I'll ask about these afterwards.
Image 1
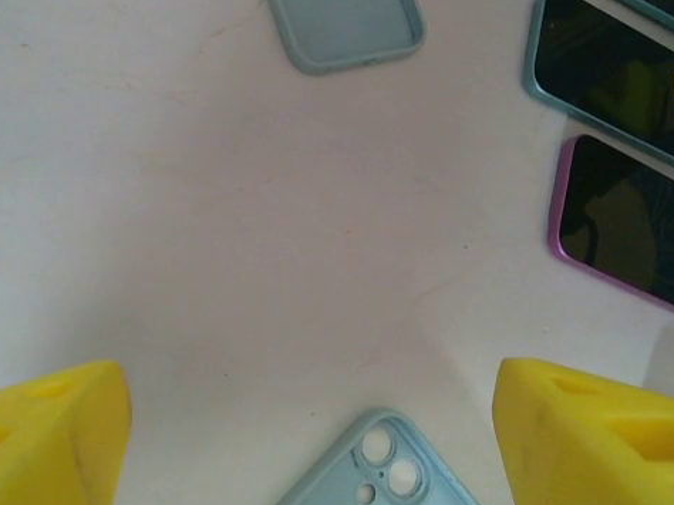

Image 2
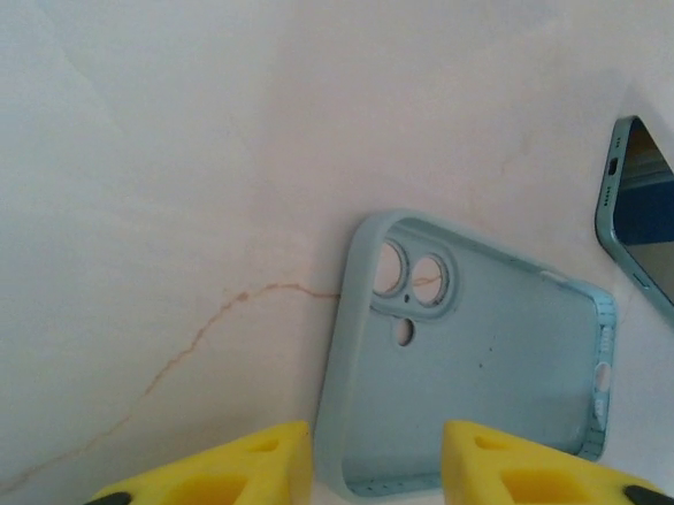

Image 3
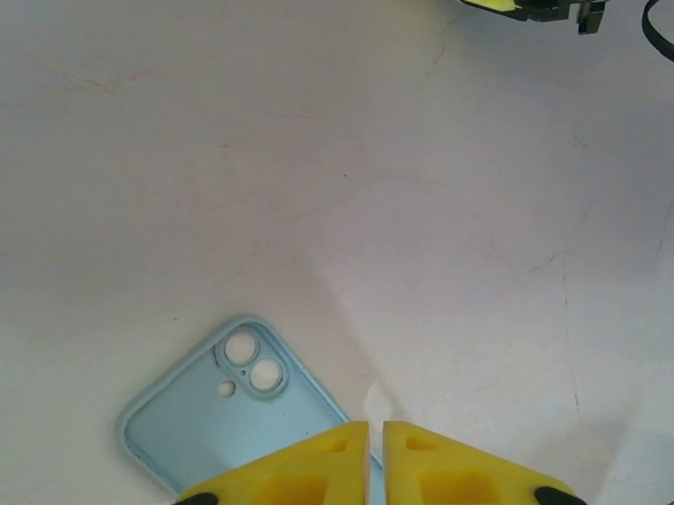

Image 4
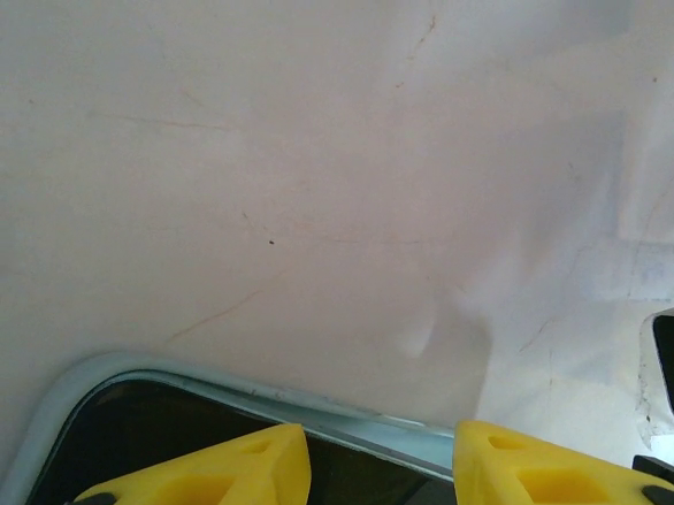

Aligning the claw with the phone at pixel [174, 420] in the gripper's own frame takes two inches to the left and zero inches up.
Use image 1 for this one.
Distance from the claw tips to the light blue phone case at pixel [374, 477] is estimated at six inches.
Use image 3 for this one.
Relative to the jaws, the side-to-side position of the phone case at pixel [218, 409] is three inches to the left.
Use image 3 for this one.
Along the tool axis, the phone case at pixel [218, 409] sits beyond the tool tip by three inches.
